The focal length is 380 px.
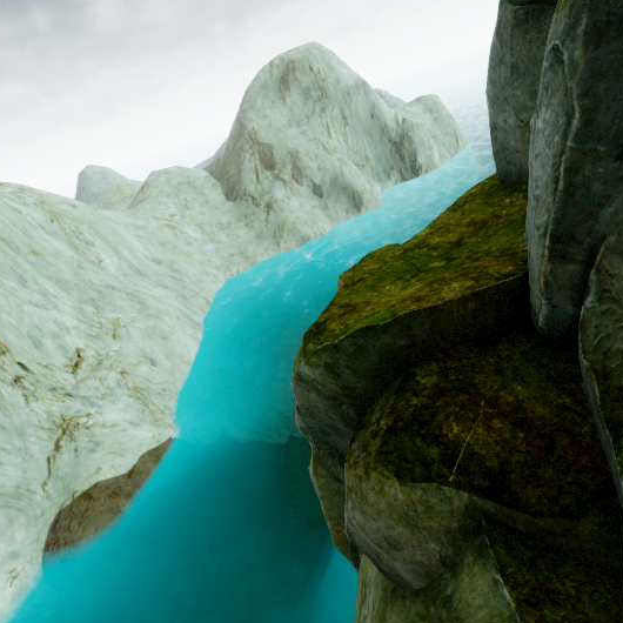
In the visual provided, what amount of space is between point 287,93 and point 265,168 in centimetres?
761

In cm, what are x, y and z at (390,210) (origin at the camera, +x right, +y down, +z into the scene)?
(686, -877, 3264)

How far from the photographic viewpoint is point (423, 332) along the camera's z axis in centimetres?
472

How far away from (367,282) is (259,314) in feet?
66.0

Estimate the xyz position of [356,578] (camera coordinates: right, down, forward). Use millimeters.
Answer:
(1056, 6269, 8892)

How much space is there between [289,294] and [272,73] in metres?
21.1

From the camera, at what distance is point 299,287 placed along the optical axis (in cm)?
2784

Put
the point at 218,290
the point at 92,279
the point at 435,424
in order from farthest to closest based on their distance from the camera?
1. the point at 218,290
2. the point at 92,279
3. the point at 435,424

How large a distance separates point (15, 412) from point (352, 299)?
12.6m

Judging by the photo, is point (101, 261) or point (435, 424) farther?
point (101, 261)

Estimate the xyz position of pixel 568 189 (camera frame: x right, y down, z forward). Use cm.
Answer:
(218, -104, 321)

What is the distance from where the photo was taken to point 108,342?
15950 mm

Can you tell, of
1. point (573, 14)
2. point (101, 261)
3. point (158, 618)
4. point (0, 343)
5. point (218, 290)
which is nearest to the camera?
point (573, 14)

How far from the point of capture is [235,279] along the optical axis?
2691cm

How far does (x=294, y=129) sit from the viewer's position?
32308 millimetres

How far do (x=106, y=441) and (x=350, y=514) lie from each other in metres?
11.6

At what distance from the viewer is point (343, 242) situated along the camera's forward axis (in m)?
29.4

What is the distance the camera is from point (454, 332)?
15.3ft

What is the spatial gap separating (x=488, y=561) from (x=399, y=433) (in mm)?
1375

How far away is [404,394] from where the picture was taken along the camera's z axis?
14.9 feet

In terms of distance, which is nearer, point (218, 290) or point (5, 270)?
point (5, 270)

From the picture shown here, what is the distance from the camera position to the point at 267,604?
1135 cm

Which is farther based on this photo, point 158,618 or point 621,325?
point 158,618
